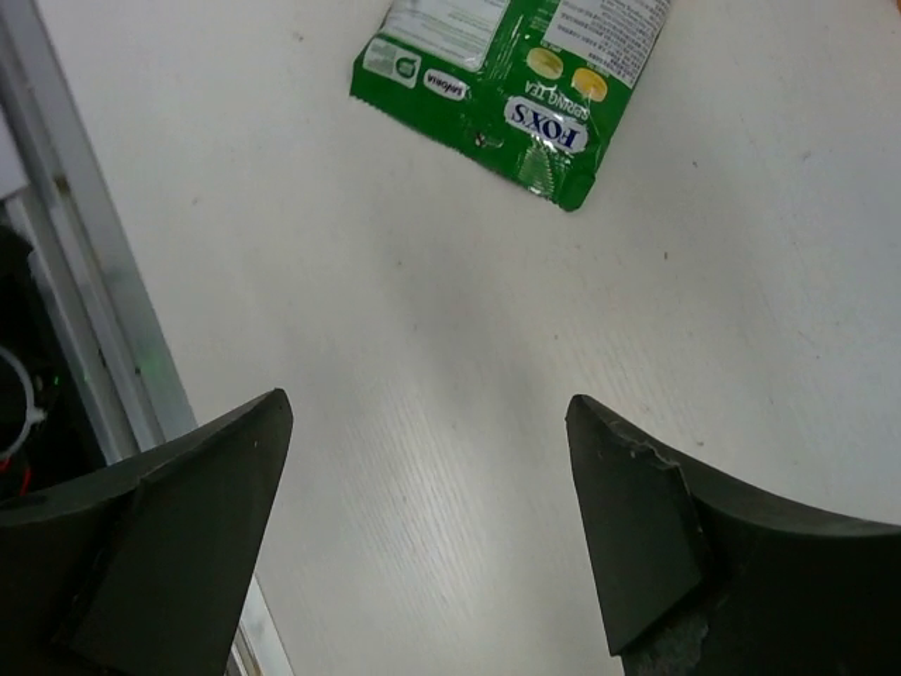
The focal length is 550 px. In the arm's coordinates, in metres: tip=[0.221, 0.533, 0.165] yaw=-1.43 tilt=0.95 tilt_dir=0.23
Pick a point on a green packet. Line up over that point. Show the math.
Green packet: at (521, 83)
Going straight down, the gripper lands at: (469, 393)
Offset right in the image ≈ 0.026 m
Offset up in the image ≈ 0.148 m
Image right, in the arm's axes = (cos(yaw), sin(yaw)) = (cos(-1.43), sin(-1.43)) = (0.140, -0.990)
Image up, in the arm's axes = (-sin(yaw), cos(yaw)) = (0.990, 0.140)
Move = offset right × image right + offset up × image up = 0.026 × (0.140, -0.990) + 0.148 × (0.990, 0.140) = (0.150, -0.005) m
New position = tip + move = (0.221, 0.533) + (0.150, -0.005) = (0.371, 0.528) m
Distance to move = √(0.150² + (-0.005)²) = 0.150 m
Lined up to begin with (within 0.02 m)? 0.150 ≥ 0.02, so no
